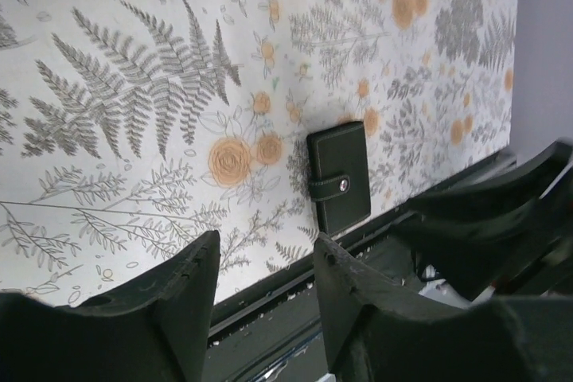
The wallet appears at a camera distance of 325 millimeters.
The estimated length of the wallet is 104 millimeters.
